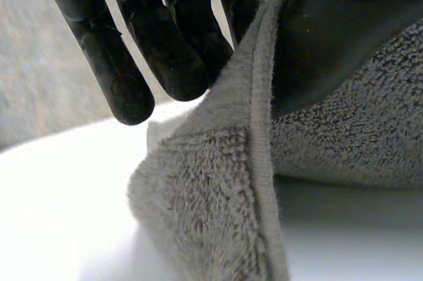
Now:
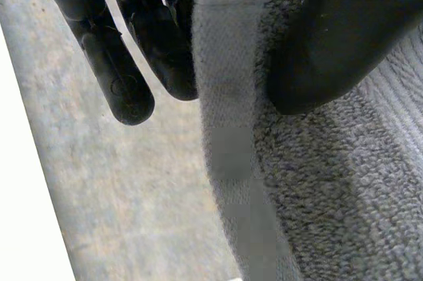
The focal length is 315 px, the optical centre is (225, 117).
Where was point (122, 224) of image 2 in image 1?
[19, 54]
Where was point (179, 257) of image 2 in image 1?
[82, 89]
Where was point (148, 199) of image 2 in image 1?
[45, 29]
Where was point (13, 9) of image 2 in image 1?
out of view
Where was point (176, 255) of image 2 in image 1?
[78, 86]
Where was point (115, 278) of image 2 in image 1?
[16, 107]
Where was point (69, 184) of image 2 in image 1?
out of view
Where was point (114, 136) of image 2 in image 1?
out of view
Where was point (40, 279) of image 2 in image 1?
out of view
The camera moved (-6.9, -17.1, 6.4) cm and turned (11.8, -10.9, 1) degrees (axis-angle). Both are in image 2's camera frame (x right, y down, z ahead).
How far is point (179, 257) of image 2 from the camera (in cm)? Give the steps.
In image 1: (82, 89)
Lens distortion: small
With the camera's turn undone = (82, 89) rotated by (-11.8, 10.9, -1) degrees = (149, 156)
Disparity in y = 156 − 257 = -101 px
Pixels from centre = 156 − 117 = 39 px
Depth = (focal length × move down − pixels from centre × move ahead) ÷ disparity = (315 × (-17.1) − 39 × 6.4) ÷ (-101) = (-5386.5 − 249.6) ÷ (-101) = -5636.1 ÷ (-101) = 55.8 cm
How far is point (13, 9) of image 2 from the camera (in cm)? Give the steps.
In image 1: out of view, so can't triangulate
Estimated depth ≈ 51.5 cm
